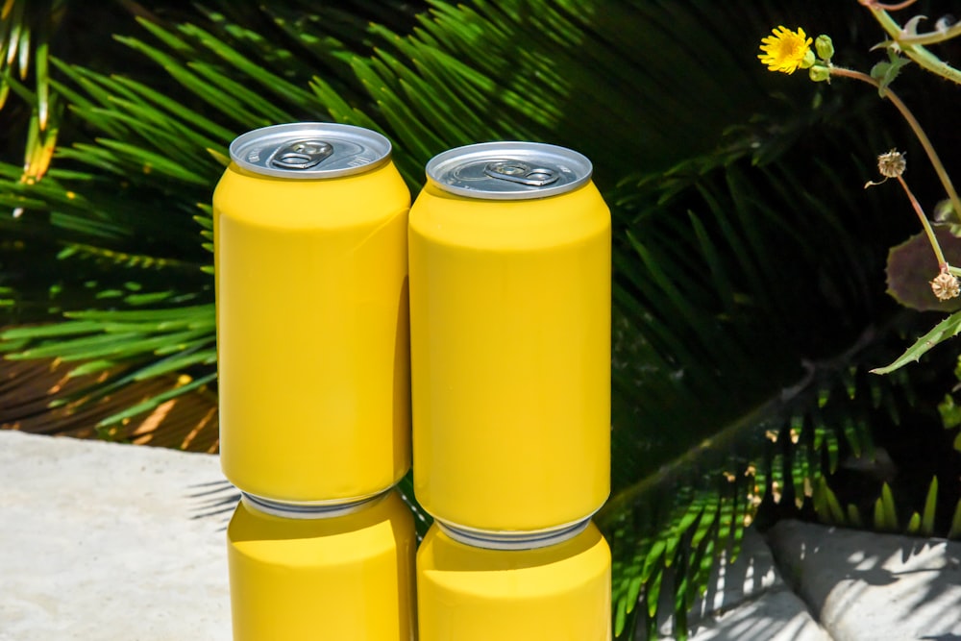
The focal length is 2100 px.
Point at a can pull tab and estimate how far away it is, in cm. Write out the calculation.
Location: (521, 173)
Edges: (483, 168), (558, 177)
Apparent size = sqrt((558 - 483)^2 + (177 - 168)^2) = 76 px
Real size ≈ 2.4 cm
Distance = focal length * real size / apparent size = 2100 * 2.4 / 76 = 66.3 cm
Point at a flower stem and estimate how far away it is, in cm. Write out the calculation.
Location: (925, 226)
Edges: (900, 176), (946, 268)
Apparent size = sqrt((946 - 900)^2 + (268 - 176)^2) = 103 px
Real size ≈ 3.3 cm
Distance = focal length * real size / apparent size = 2100 * 3.3 / 103 = 67.3 cm
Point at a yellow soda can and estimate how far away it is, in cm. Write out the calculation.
Location: (509, 338)
Edges: (509, 142), (509, 534)
Apparent size = 534 - 142 = 392 px
Real size ≈ 12.5 cm
Distance = focal length * real size / apparent size = 2100 * 12.5 / 392 = 67.0 cm
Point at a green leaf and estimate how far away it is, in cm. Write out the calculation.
Location: (156, 401)
Edges: (96, 426), (216, 375)
Apparent size = sqrt((216 - 96)^2 + (426 - 375)^2) = 130 px
Real size ≈ 6.0 cm
Distance = focal length * real size / apparent size = 2100 * 6.0 / 130 = 96.9 cm
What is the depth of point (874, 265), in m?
0.869
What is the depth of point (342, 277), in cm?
67.7
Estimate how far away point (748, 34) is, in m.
0.847
